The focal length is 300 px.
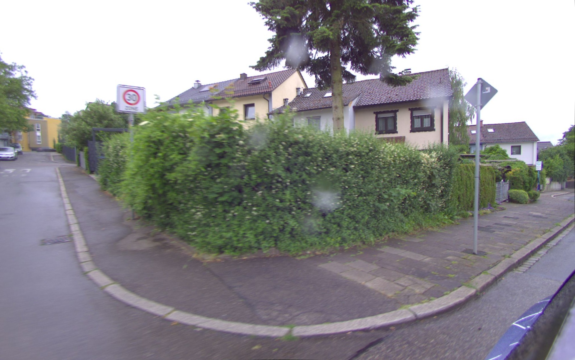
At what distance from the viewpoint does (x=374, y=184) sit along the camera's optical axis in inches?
250

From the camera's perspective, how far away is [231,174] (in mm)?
5078

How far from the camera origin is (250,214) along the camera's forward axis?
501 cm

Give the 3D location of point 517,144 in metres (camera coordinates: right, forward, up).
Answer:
(32.92, 41.89, 4.32)

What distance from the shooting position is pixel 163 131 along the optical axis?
557 centimetres

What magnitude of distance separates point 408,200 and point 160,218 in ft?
19.1

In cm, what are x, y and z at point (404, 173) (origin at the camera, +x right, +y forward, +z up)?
(293, 720, 6)

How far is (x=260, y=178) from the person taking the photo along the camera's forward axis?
16.7ft

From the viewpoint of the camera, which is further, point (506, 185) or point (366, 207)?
point (506, 185)

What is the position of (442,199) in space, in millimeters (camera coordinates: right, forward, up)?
(4636, 8664, -650)

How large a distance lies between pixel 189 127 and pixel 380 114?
1812 cm

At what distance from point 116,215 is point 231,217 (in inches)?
174

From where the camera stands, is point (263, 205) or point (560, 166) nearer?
point (263, 205)

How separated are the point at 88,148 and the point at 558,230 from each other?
22372mm

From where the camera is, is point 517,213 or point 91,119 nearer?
point 517,213

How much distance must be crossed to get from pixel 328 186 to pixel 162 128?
325 cm

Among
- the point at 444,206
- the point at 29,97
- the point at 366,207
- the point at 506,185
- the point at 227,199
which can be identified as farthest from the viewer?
the point at 29,97

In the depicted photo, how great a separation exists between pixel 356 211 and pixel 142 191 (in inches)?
162

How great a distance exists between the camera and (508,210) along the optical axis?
12.2 m

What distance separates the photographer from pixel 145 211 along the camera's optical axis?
655 centimetres

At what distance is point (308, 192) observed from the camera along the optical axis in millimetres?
5375

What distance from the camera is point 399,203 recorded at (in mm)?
7488

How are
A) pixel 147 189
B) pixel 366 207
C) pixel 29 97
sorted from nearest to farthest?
pixel 147 189 < pixel 366 207 < pixel 29 97
